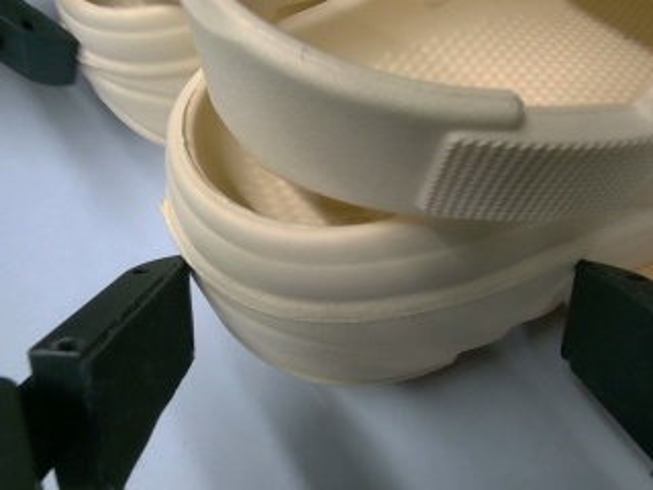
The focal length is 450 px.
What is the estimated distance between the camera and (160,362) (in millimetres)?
78

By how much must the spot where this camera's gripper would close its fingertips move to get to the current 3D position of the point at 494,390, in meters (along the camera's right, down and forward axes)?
(0.036, 0.034, 0.010)

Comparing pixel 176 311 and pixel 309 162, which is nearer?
pixel 309 162

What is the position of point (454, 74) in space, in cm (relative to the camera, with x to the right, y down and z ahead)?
(4.0, -5.3, 13.8)

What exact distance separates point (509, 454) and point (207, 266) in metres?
0.09

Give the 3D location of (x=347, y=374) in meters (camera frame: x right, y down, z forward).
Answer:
(0.004, 0.026, 0.090)

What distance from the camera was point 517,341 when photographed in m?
0.13

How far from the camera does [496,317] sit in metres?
0.09

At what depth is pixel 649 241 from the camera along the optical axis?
96mm

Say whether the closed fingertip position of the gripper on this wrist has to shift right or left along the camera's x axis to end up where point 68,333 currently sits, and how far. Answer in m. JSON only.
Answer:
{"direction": "left", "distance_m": 0.048}

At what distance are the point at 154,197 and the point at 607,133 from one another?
0.504 ft

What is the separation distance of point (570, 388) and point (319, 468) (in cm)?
7.2

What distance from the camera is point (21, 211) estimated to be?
0.17 m

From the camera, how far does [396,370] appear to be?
0.303ft

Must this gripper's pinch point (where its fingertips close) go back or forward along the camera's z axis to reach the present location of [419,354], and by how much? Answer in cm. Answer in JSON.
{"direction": "back", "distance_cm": 2.4}

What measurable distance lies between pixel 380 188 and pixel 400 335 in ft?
0.11

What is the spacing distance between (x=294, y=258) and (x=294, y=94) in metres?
0.03

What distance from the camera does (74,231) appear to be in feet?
0.54

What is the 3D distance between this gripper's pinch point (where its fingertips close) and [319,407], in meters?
0.04

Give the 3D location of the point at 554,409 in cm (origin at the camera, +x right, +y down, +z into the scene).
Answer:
(6.2, 4.5, 11.9)

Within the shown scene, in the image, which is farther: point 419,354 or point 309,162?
point 419,354

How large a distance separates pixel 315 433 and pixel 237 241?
0.07 meters

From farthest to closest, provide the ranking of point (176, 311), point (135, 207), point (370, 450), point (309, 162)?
point (135, 207) → point (370, 450) → point (176, 311) → point (309, 162)

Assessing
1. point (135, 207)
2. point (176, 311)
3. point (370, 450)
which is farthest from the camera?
point (135, 207)

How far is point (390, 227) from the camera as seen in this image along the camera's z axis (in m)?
0.07

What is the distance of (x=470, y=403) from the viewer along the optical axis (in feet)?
0.40
